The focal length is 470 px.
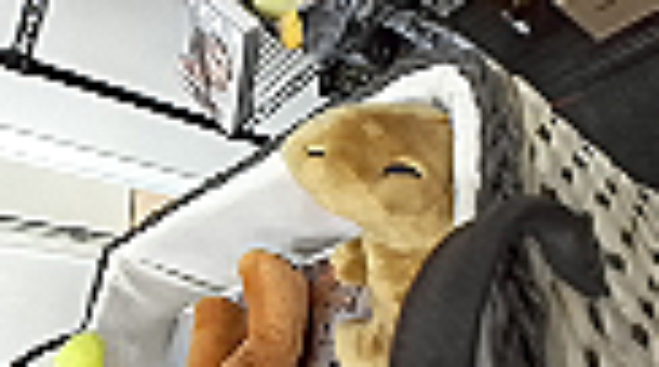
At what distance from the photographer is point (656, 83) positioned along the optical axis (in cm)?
83.5

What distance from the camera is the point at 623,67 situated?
0.884m

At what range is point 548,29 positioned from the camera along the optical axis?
102.1 centimetres

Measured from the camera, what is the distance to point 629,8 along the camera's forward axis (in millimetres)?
856

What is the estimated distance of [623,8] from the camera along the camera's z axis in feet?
2.816

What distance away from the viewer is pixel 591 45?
3.081 feet
